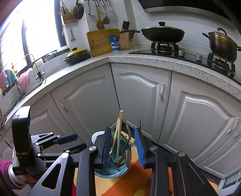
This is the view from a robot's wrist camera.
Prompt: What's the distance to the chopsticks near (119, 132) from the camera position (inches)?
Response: Close to 8.7in.

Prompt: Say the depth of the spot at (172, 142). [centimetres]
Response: Maybe 59.5cm.

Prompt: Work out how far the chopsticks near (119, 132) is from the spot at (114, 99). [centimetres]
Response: Around 62.1cm.

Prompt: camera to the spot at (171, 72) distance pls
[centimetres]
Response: Depth: 35.4cm.

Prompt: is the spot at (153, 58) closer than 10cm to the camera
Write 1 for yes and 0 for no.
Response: 0

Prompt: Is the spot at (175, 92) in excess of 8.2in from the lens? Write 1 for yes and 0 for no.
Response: 1

